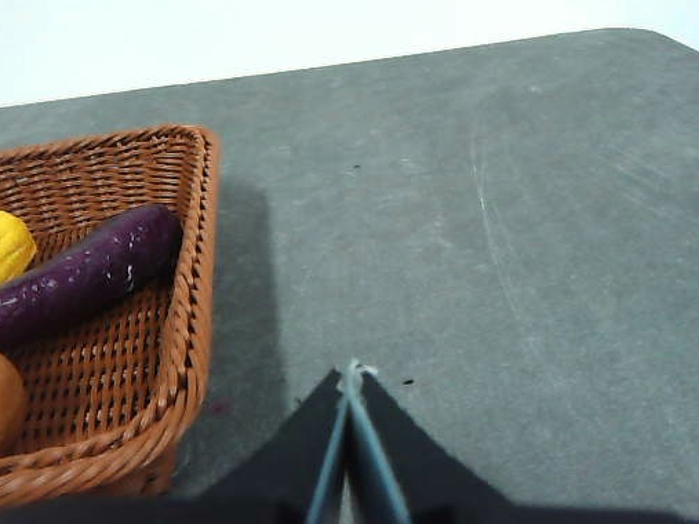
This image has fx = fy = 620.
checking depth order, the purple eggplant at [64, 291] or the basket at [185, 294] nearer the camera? Should be the basket.
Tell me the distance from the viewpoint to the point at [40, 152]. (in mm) The camera is 401 mm from the point at [40, 152].
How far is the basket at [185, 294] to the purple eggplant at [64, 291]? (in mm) That's roughly 78 mm.
